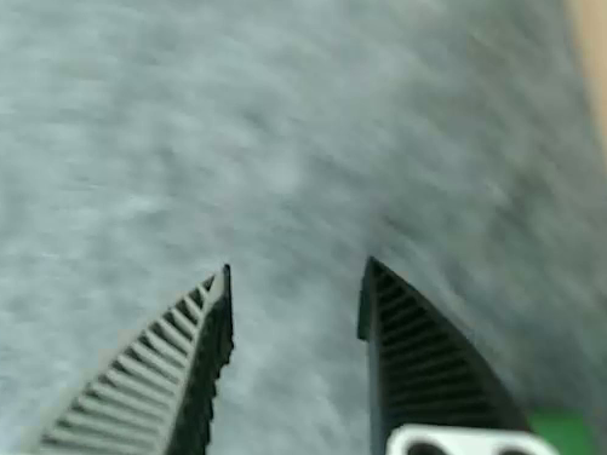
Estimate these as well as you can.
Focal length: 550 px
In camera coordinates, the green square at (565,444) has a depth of 0.137 m.
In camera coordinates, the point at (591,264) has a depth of 0.143 m.
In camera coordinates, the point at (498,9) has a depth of 0.151 m.
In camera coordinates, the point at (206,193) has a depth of 0.161 m.
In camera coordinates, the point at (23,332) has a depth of 0.169 m.
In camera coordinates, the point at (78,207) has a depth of 0.168 m.
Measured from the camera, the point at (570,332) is 0.144 m away.
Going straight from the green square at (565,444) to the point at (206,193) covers 0.115 m.
